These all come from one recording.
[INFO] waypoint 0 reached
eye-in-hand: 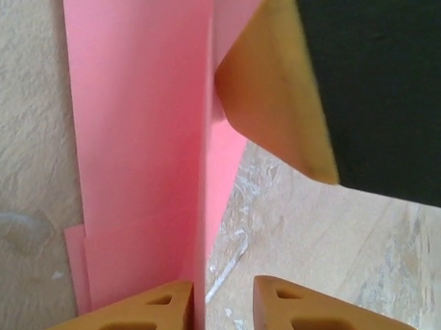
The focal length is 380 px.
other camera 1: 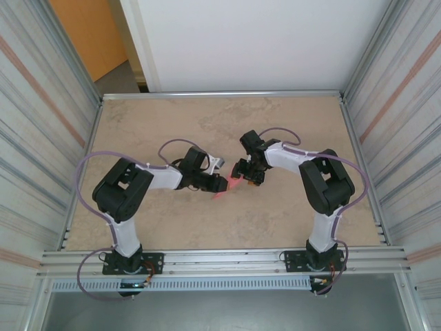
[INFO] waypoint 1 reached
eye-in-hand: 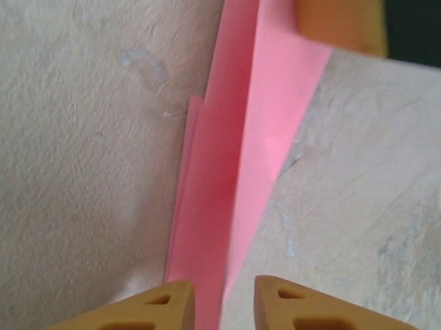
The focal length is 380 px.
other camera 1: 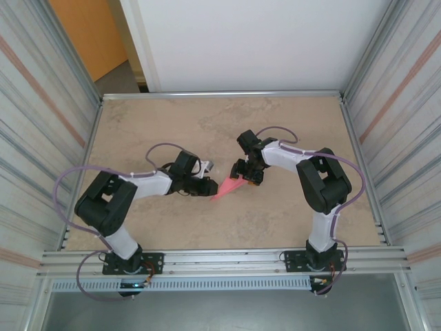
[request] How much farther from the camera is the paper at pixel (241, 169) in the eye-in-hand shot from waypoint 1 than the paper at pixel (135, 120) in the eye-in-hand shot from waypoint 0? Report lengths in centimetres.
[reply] 2.6 centimeters
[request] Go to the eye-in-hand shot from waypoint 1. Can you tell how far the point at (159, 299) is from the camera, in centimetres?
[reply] about 8.1 centimeters
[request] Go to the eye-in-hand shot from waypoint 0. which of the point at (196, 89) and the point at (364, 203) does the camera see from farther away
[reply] the point at (364, 203)
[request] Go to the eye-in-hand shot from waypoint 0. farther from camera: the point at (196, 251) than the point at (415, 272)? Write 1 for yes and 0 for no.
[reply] 0
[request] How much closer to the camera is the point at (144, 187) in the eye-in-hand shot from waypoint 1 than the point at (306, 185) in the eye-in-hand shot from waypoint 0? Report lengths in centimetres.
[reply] 4.9 centimeters
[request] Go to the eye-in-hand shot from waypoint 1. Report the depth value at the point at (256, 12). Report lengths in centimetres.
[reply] about 11.8 centimeters
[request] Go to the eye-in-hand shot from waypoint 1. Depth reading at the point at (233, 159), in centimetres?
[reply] about 12.0 centimeters
